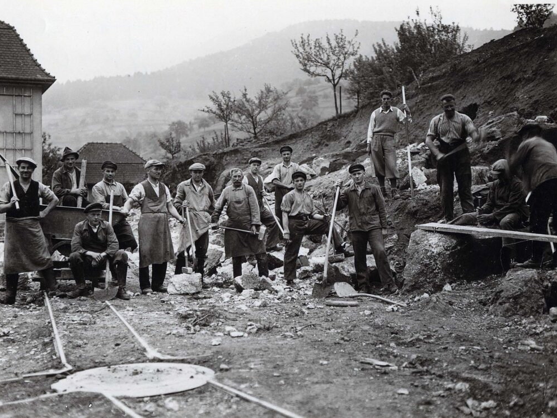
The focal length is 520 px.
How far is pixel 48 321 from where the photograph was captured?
6.08 meters

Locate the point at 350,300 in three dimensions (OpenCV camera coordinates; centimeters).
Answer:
(96, 120, 693)

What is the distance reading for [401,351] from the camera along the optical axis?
4602 millimetres

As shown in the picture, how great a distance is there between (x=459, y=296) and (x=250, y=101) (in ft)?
80.9

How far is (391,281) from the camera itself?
24.2 ft

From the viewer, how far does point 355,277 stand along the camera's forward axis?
778 cm

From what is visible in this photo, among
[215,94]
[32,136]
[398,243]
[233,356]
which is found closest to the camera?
[233,356]

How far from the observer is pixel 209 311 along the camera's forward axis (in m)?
6.33

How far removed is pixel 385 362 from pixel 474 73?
14052 millimetres

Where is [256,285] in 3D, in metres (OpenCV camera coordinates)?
(-0.33, 1.14, 7.83)

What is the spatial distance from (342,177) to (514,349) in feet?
30.1

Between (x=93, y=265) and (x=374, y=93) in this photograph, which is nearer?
(x=93, y=265)

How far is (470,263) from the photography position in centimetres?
705

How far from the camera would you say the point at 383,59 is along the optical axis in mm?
24487

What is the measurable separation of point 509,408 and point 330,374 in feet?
4.13

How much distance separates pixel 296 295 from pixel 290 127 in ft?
119

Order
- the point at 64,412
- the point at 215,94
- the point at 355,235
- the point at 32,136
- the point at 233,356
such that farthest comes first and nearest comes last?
the point at 215,94, the point at 32,136, the point at 355,235, the point at 233,356, the point at 64,412

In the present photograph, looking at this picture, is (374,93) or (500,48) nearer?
(500,48)

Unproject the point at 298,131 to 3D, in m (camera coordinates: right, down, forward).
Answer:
(0.83, -3.27, 22.10)

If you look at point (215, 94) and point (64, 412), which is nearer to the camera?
point (64, 412)

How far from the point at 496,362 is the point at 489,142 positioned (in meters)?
9.27

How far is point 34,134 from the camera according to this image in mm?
15645

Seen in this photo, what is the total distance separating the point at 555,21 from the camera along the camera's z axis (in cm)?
2837
